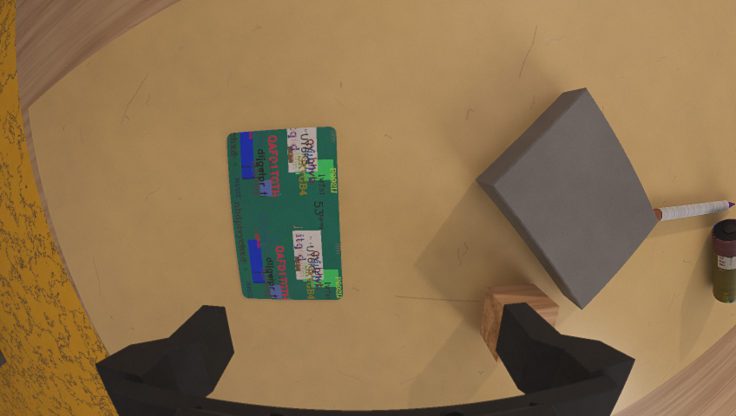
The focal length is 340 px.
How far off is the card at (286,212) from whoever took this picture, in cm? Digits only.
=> 15.9
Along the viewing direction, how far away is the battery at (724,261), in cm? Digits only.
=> 14.9
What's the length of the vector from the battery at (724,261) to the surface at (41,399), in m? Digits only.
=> 2.748
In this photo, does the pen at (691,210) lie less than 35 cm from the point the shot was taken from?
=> Yep
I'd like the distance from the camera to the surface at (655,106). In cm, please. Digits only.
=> 14.9
